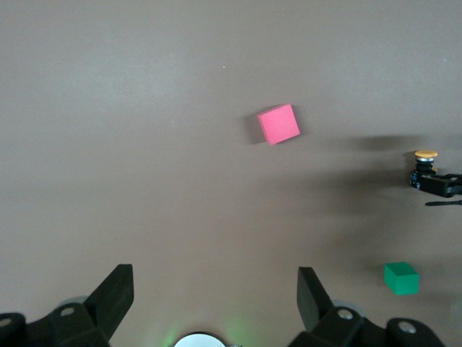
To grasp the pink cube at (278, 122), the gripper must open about 6 centimeters.
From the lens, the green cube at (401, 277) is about 61 centimeters away.
